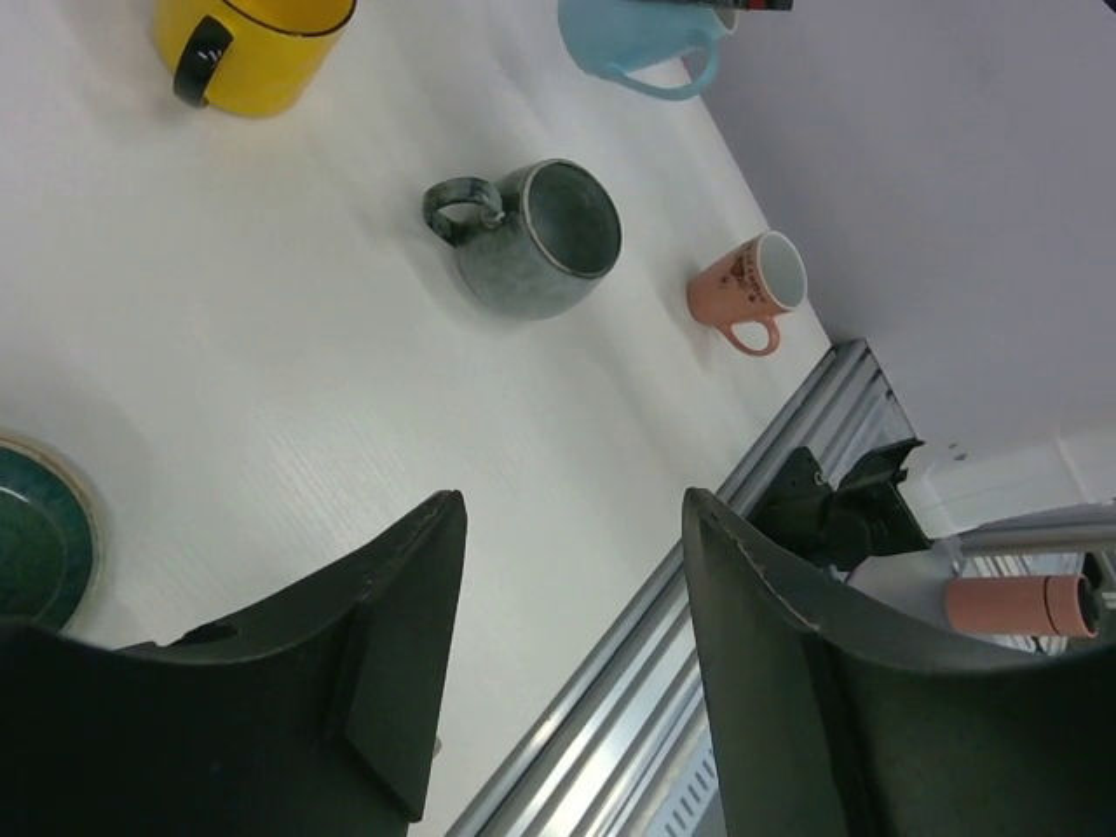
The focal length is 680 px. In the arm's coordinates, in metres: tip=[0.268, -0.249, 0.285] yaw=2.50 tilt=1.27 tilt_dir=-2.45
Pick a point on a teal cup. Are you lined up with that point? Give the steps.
Teal cup: pixel (32, 532)
Spot straight below the gripper: (267, 586)
Gap right in the picture ≈ -0.103 m
Gap up in the picture ≈ 0.016 m
Picture right, in the arm's axes = (cos(yaw), sin(yaw)) = (cos(2.50), sin(2.50)) = (-0.801, 0.598)
Picture up, in the arm's axes = (-sin(yaw), cos(yaw)) = (-0.598, -0.801)
Move = gap right × picture right + gap up × picture up = -0.103 × (-0.801, 0.598) + 0.016 × (-0.598, -0.801) = (0.073, -0.074) m
New position = tip + move = (0.268, -0.249) + (0.073, -0.074) = (0.341, -0.323) m
Distance to move = √(0.073² + (-0.074)²) = 0.104 m
Lined up (within 0.02 m)? 0.104 ≥ 0.02, so no
